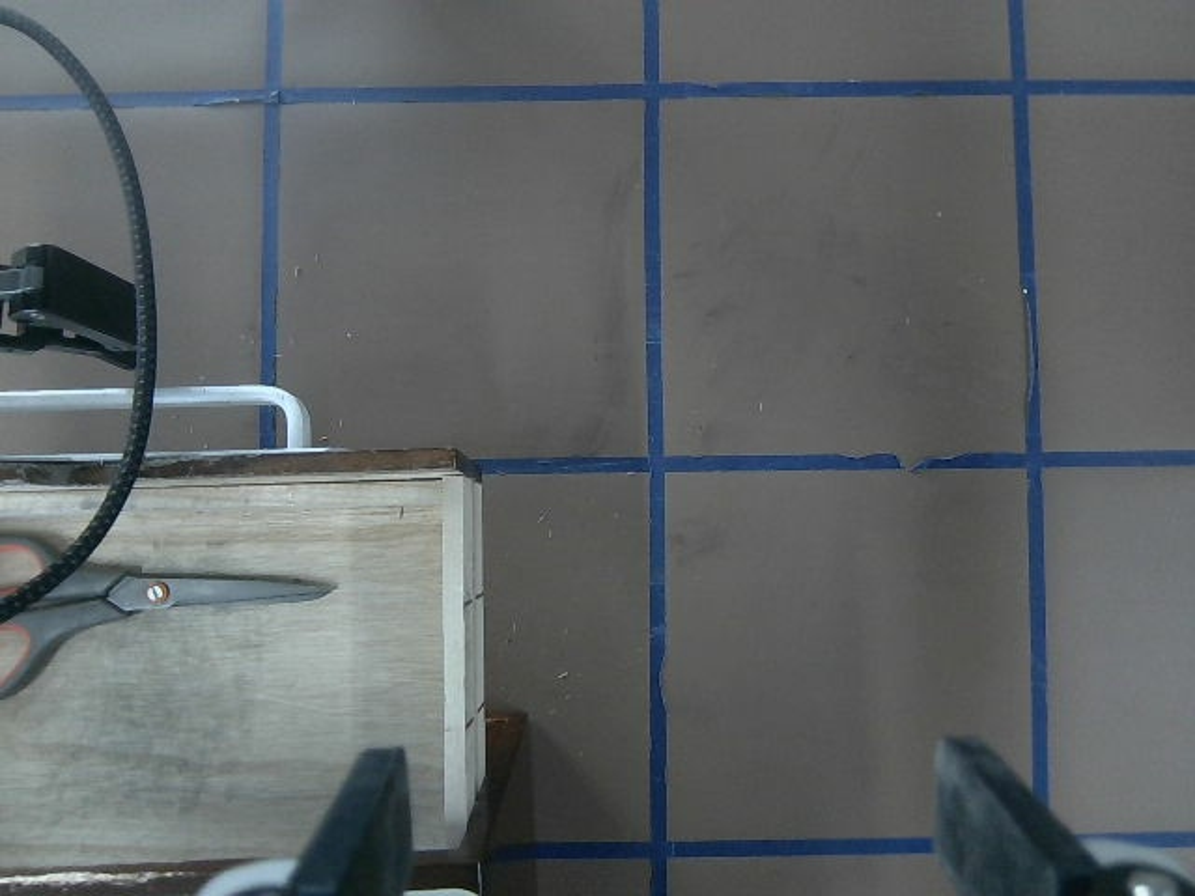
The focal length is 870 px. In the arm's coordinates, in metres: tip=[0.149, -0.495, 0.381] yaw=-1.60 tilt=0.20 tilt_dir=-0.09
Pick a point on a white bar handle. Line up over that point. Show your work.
White bar handle: at (180, 396)
Where the gripper would land: (620, 604)
Gap right in the image ≈ -0.203 m
Gap up in the image ≈ 0.110 m
Image right, in the arm's axes = (cos(yaw), sin(yaw)) = (cos(-1.60), sin(-1.60)) = (-0.029, -1.000)
Image up, in the arm's axes = (-sin(yaw), cos(yaw)) = (1.000, -0.029)
Move = gap right × image right + gap up × image up = -0.203 × (-0.029, -1.000) + 0.110 × (1.000, -0.029) = (0.116, 0.200) m
Goal = tip + move = (0.149, -0.495) + (0.116, 0.200) = (0.265, -0.295) m
Length of the move = √(0.116² + 0.200²) = 0.231 m
Lined up before the move (within 0.02 m)? 0.231 ≥ 0.02, so no
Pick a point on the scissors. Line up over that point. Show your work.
Scissors: at (98, 596)
Where the gripper would land: (620, 604)
Gap right in the image ≈ -0.252 m
Gap up in the image ≈ 0.019 m
Image right, in the arm's axes = (cos(yaw), sin(yaw)) = (cos(-1.60), sin(-1.60)) = (-0.029, -1.000)
Image up, in the arm's axes = (-sin(yaw), cos(yaw)) = (1.000, -0.029)
Move = gap right × image right + gap up × image up = -0.252 × (-0.029, -1.000) + 0.019 × (1.000, -0.029) = (0.026, 0.251) m
Goal = tip + move = (0.149, -0.495) + (0.026, 0.251) = (0.175, -0.244) m
Length of the move = √(0.026² + 0.251²) = 0.252 m
Lined up before the move (within 0.02 m)? 0.252 ≥ 0.02, so no
